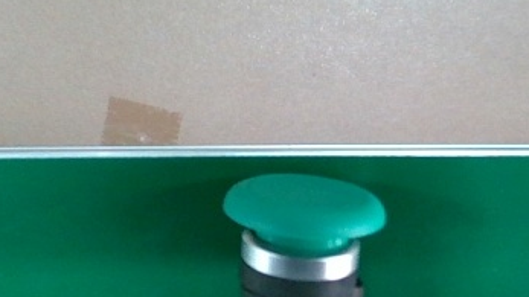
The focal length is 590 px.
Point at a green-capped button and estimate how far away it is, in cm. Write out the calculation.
Location: (301, 213)
Opposite edges: (226, 214), (384, 214)
Span in pixels = 384 - 226 = 158 px
Actual span ~ 3.9 cm
Distance from the camera = focal length * actual span / span in pixels = 590 * 3.9 / 158 = 14.6 cm
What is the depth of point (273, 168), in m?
0.163
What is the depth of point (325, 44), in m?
0.226
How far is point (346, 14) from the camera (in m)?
0.224
